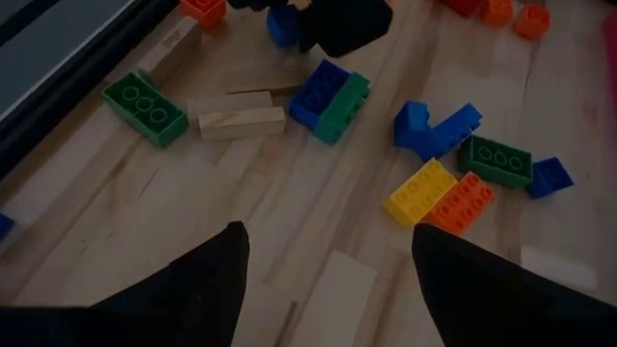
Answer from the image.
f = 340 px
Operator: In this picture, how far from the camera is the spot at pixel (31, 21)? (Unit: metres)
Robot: 1.289 metres
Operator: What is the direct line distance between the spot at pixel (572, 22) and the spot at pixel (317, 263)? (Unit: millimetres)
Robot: 501 millimetres
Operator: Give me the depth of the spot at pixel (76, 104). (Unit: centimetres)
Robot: 29.0 centimetres
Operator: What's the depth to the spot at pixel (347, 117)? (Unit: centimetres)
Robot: 30.5 centimetres
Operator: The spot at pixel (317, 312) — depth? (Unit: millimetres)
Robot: 257 millimetres
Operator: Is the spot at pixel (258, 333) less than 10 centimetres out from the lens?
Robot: Nope
